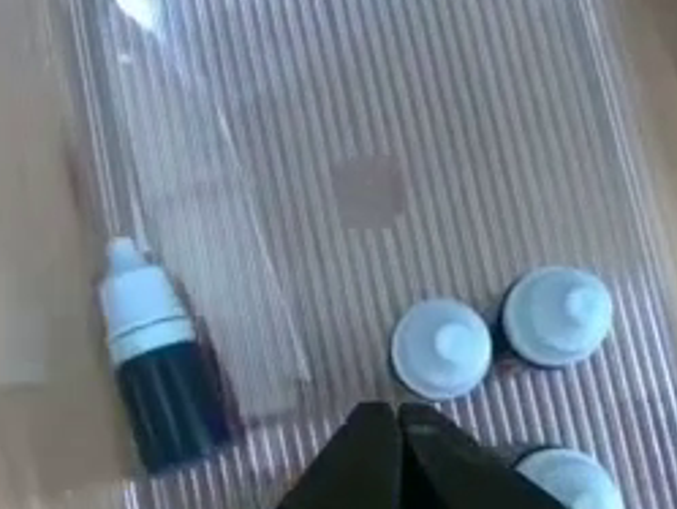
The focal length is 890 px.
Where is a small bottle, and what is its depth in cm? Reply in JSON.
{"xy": [169, 387], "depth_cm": 17.3}
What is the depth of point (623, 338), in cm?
19.1
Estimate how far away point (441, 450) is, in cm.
8.9
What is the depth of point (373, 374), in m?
0.192
